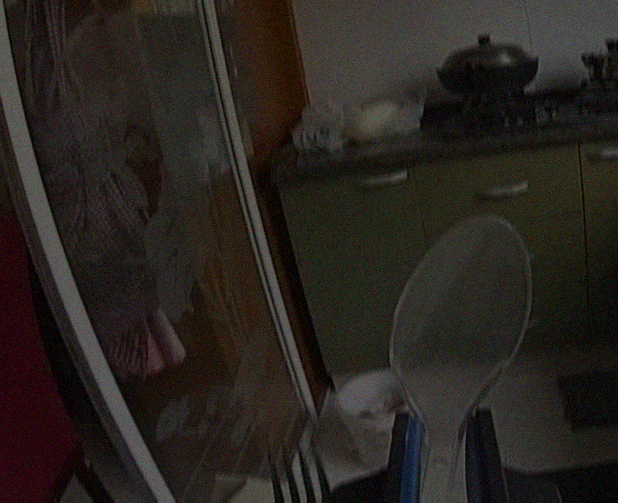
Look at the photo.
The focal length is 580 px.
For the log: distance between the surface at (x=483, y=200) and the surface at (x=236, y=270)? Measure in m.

Approximately 0.71 meters.

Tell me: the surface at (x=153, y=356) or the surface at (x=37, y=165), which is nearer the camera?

The surface at (x=37, y=165).

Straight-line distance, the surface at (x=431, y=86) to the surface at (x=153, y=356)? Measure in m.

Approximately 1.44 meters.

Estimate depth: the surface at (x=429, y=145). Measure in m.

Approximately 1.59 meters.

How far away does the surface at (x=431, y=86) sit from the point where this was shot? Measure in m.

Approximately 2.01 meters.

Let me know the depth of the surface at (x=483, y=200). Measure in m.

Approximately 1.58 meters.

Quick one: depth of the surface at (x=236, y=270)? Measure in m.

Approximately 1.48 meters.

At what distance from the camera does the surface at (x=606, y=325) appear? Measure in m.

Approximately 1.64 meters.

